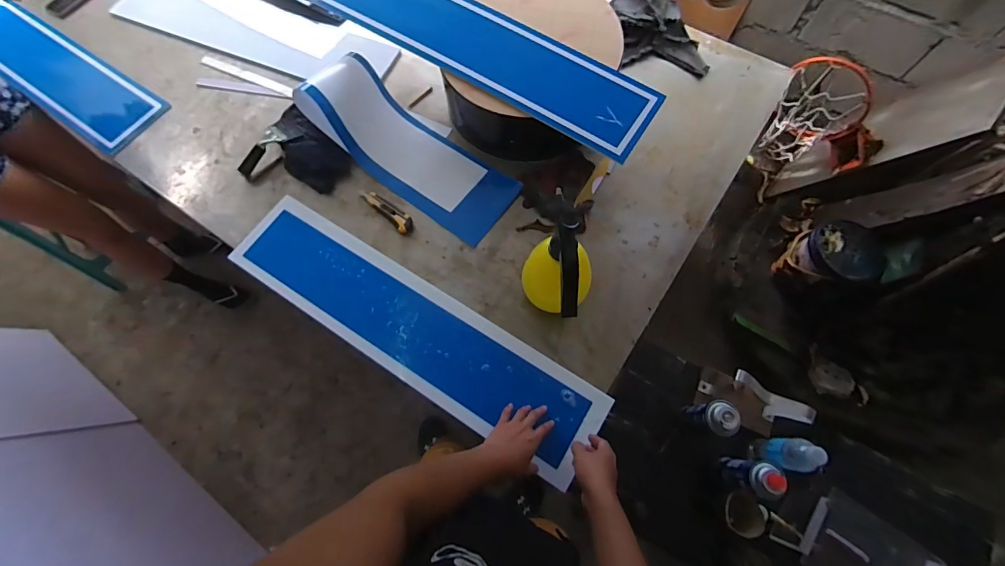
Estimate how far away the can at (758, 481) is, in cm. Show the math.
Opposite edges: (720, 458), (787, 492)
Actual size across the view ≈ 15.2 cm
Size in pixels = √((787 − 720)² + (492 − 458)²) = 75 px
Focal length ≈ 420 px
Depth = focal length × actual size / size in pixels = 420 × 15.2 / 75 = 85.1 cm
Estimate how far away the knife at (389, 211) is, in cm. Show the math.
Opposite edges: (364, 192), (410, 234)
Actual size across the view ≈ 14.6 cm
Size in pixels = √((410 − 364)² + (234 − 192)²) = 62 px
Depth = focal length × actual size / size in pixels = 420 × 14.6 / 62 = 98.9 cm
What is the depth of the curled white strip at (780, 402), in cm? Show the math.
Opposite edges: (734, 379), (813, 422)
Actual size across the view ≈ 19.5 cm
Size in pixels = √((813 − 734)² + (422 − 379)²) = 90 px
Depth = focal length × actual size / size in pixels = 420 × 19.5 / 90 = 91.0 cm
